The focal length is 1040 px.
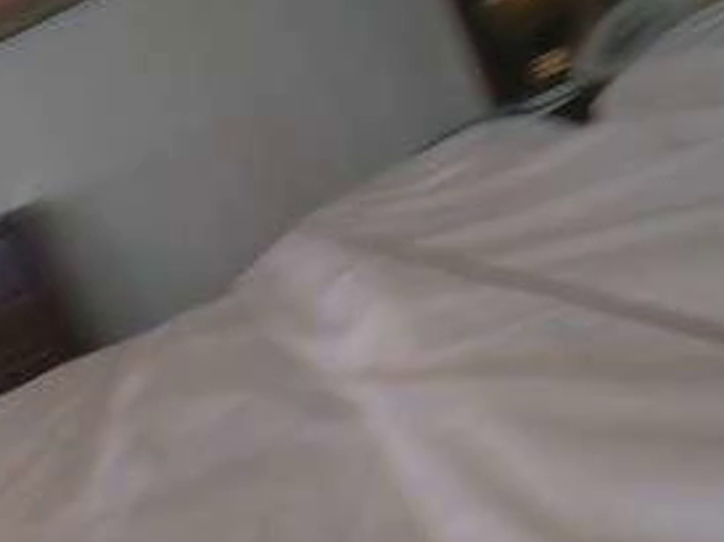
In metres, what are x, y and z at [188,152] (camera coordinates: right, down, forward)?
(-0.590, -0.398, 3.517)

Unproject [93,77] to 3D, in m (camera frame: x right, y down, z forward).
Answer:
(-0.892, -0.637, 3.429)

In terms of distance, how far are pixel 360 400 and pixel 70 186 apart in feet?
9.393

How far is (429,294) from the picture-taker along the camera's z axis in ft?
2.445

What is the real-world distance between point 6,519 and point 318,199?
2758 millimetres

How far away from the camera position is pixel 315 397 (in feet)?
2.893

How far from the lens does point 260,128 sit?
3.557 metres

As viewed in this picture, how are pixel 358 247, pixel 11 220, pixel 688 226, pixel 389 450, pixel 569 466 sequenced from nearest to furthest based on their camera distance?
pixel 569 466, pixel 688 226, pixel 389 450, pixel 358 247, pixel 11 220

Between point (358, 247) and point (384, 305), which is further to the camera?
point (358, 247)

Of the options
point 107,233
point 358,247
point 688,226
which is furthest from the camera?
point 107,233

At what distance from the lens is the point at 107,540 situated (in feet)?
2.376

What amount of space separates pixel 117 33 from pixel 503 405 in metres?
3.173

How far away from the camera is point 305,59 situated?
11.682ft

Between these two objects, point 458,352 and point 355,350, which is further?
point 355,350

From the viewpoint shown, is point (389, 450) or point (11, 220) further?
point (11, 220)

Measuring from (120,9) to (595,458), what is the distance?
3.271 meters

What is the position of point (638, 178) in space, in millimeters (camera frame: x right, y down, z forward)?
(182, -60, 728)

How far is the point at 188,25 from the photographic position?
3475 millimetres

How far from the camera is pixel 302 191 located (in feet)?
11.830

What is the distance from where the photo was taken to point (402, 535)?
594 millimetres

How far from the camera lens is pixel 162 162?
3.506 meters

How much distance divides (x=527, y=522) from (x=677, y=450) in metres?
0.072

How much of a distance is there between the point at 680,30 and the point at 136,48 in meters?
2.174
